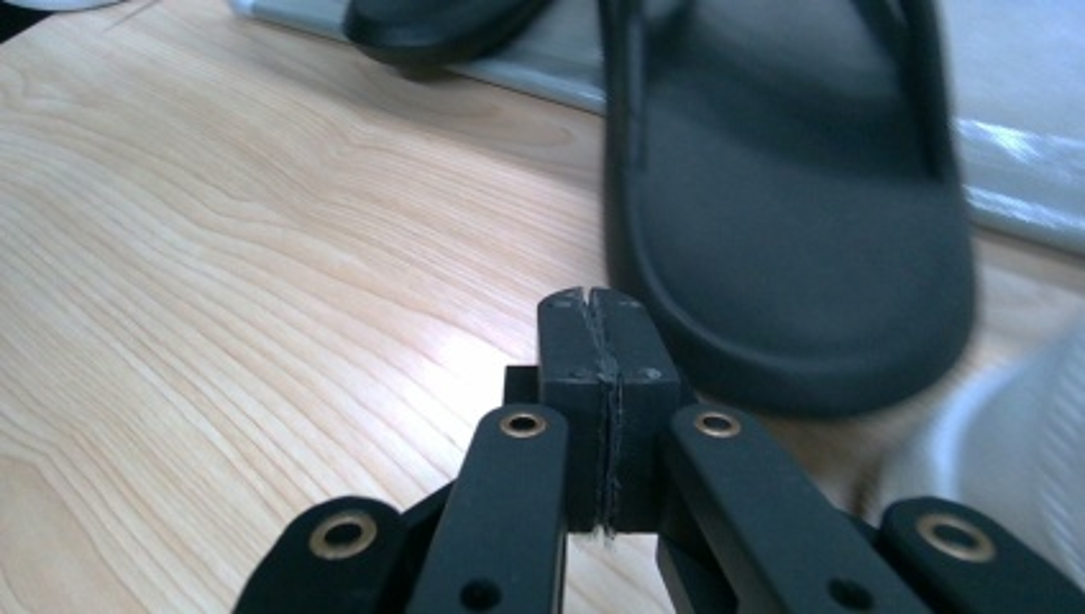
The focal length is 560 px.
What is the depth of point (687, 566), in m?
0.069
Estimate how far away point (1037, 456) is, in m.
0.079
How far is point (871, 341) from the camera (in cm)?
11.4
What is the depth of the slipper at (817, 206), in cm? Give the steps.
True size ≈ 8.7 cm
Opposite edges: (608, 210), (963, 204)
Apparent size = sqrt((963 - 608)^2 + (210 - 204)^2) = 355 px
Distance = focal length * true size / apparent size = 560 * 8.7 / 355 = 13.7 cm
